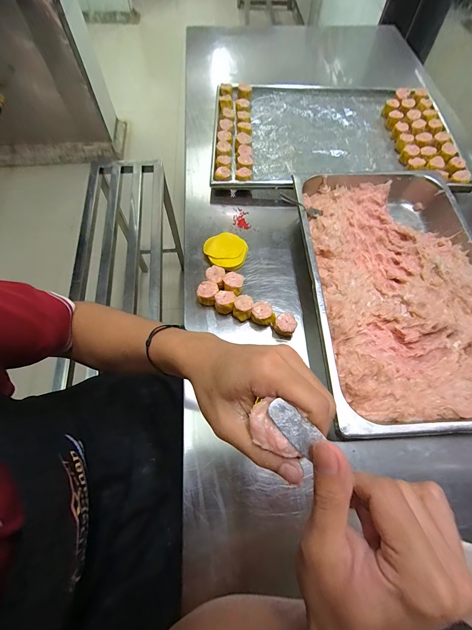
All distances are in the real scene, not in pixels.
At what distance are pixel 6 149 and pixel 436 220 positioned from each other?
2.702 meters

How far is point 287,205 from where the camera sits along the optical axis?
2.202 ft

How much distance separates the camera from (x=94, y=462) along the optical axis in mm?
340

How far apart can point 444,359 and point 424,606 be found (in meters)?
0.406

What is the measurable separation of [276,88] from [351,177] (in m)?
0.449

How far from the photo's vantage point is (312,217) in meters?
0.559

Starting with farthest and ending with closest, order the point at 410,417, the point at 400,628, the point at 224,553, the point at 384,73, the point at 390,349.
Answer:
the point at 384,73, the point at 390,349, the point at 410,417, the point at 224,553, the point at 400,628

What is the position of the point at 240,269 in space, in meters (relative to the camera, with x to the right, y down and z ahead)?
(0.010, -0.090, 0.551)

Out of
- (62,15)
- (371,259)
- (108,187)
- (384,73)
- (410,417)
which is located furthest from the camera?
(384,73)

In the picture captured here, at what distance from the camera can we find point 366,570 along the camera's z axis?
0.134 m

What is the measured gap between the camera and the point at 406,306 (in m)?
0.473

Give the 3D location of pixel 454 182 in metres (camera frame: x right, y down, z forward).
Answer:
(0.513, -0.310, 0.640)

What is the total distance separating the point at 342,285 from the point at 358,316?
0.211ft

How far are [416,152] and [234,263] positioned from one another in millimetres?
556

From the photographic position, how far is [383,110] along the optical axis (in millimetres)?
791

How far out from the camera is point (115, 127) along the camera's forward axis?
2.167 m

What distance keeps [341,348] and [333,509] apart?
0.999ft

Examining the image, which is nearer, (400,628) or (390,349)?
(400,628)

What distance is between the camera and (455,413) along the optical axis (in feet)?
1.214

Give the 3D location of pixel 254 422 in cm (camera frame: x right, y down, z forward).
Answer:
(1.2, 7.2, 17.6)

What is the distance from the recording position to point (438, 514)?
0.520 feet

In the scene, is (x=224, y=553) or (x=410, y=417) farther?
(x=410, y=417)

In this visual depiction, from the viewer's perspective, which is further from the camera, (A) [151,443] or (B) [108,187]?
(B) [108,187]
